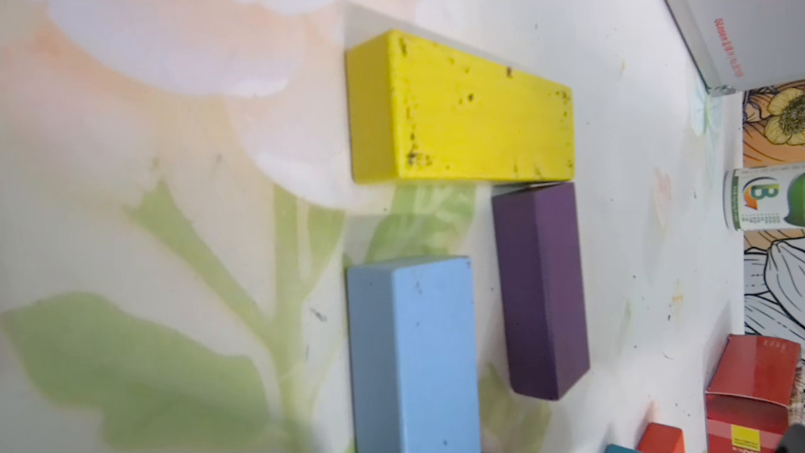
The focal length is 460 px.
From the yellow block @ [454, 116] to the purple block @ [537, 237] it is 5.1cm.
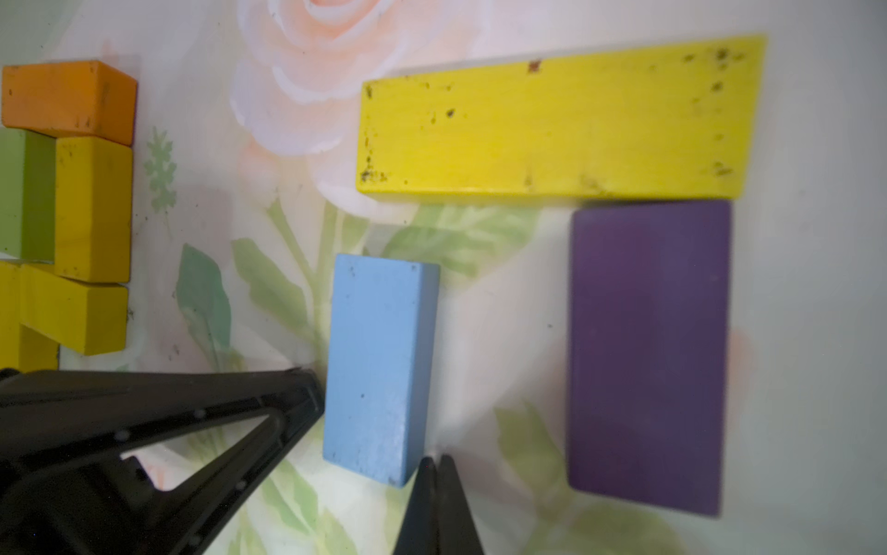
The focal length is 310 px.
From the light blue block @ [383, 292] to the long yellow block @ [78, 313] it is 15.8cm.
